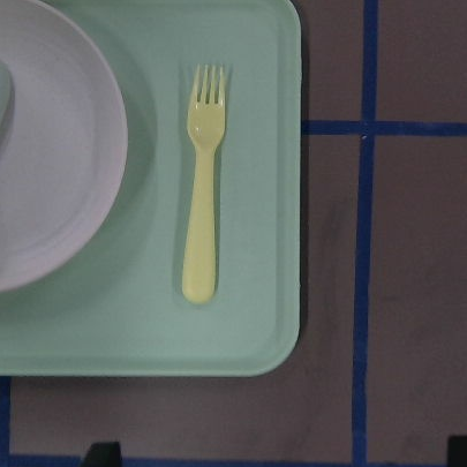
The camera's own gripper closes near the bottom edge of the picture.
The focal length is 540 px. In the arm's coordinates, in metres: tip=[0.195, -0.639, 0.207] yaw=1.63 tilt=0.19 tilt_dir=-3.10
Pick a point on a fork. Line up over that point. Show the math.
Fork: pixel (206, 110)
Going straight down, the gripper lands at: (262, 372)
Gap right in the picture ~ -0.033 m
Gap up in the picture ~ 0.176 m
Picture right, in the arm's axes = (cos(yaw), sin(yaw)) = (cos(1.63), sin(1.63)) = (-0.059, 0.998)
Picture up, in the arm's axes = (-sin(yaw), cos(yaw)) = (-0.998, -0.059)
Move = gap right * picture right + gap up * picture up = -0.033 * (-0.059, 0.998) + 0.176 * (-0.998, -0.059) = (-0.174, -0.043) m
New position = tip + move = (0.195, -0.639) + (-0.174, -0.043) = (0.021, -0.682) m
Distance to move = sqrt((-0.174)**2 + (-0.043)**2) = 0.179 m
Lined up to begin with (within 0.02 m)? 0.179 >= 0.02, so no
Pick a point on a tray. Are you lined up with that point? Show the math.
Tray: pixel (112, 315)
Going straight down, the gripper lands at: (262, 372)
Gap right in the picture ~ -0.101 m
Gap up in the picture ~ 0.040 m
Picture right, in the arm's axes = (cos(yaw), sin(yaw)) = (cos(1.63), sin(1.63)) = (-0.059, 0.998)
Picture up, in the arm's axes = (-sin(yaw), cos(yaw)) = (-0.998, -0.059)
Move = gap right * picture right + gap up * picture up = -0.101 * (-0.059, 0.998) + 0.040 * (-0.998, -0.059) = (-0.034, -0.103) m
New position = tip + move = (0.195, -0.639) + (-0.034, -0.103) = (0.161, -0.742) m
Distance to move = sqrt((-0.034)**2 + (-0.103)**2) = 0.108 m
Lined up (within 0.02 m)? 0.108 >= 0.02, so no
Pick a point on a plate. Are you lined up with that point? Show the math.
Plate: pixel (60, 159)
Going straight down, the gripper lands at: (262, 372)
Gap right in the picture ~ -0.133 m
Gap up in the picture ~ 0.145 m
Picture right, in the arm's axes = (cos(yaw), sin(yaw)) = (cos(1.63), sin(1.63)) = (-0.059, 0.998)
Picture up, in the arm's axes = (-sin(yaw), cos(yaw)) = (-0.998, -0.059)
Move = gap right * picture right + gap up * picture up = -0.133 * (-0.059, 0.998) + 0.145 * (-0.998, -0.059) = (-0.137, -0.141) m
New position = tip + move = (0.195, -0.639) + (-0.137, -0.141) = (0.058, -0.780) m
Distance to move = sqrt((-0.137)**2 + (-0.141)**2) = 0.197 m
Lined up (within 0.02 m)? 0.197 >= 0.02, so no
